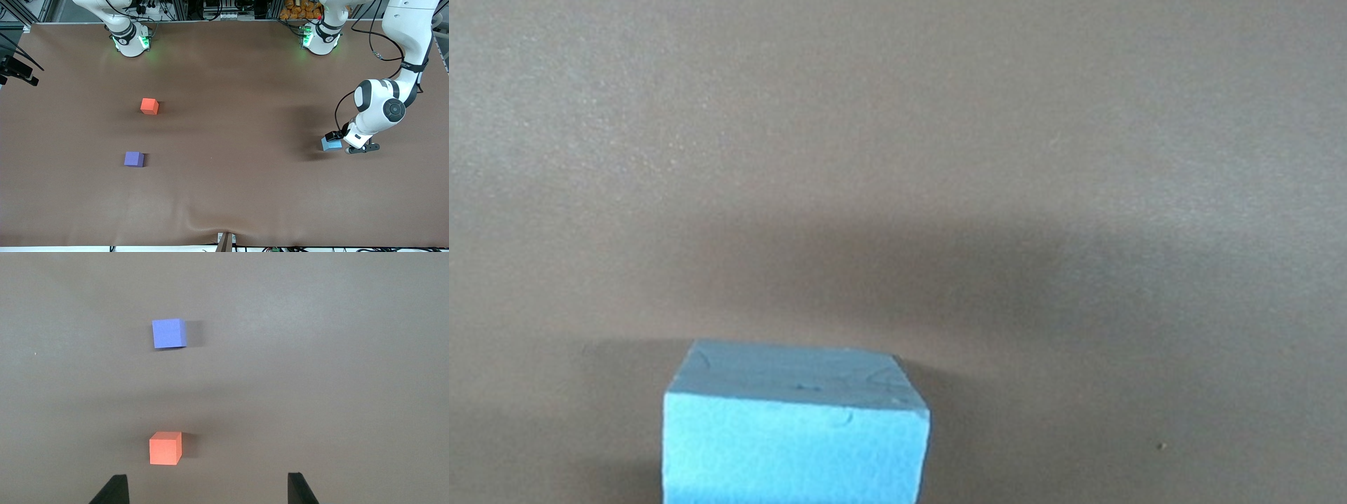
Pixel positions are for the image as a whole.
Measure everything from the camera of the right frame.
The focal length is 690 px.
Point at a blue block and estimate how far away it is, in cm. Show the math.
Location: (791, 485)
Edges: (663, 486), (916, 501)
Span in pixels = √((916 - 663)² + (501 - 486)²) = 253 px
Real span ≈ 5.7 cm
Depth = focal length × real span / span in pixels = 690 × 5.7 / 253 = 15.5 cm
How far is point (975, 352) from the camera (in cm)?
21.1
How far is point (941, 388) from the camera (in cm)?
21.3
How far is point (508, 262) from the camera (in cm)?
20.1
